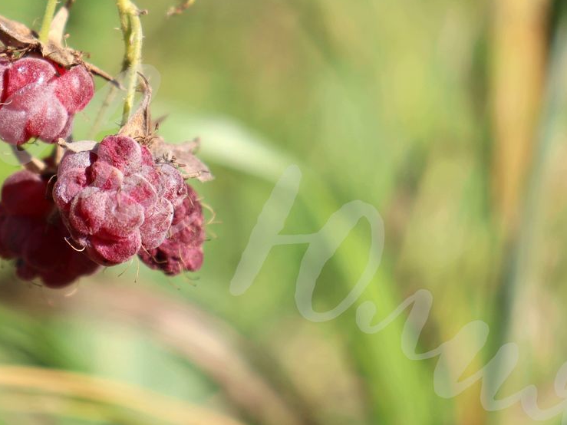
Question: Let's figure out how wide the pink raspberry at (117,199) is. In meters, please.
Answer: 0.013

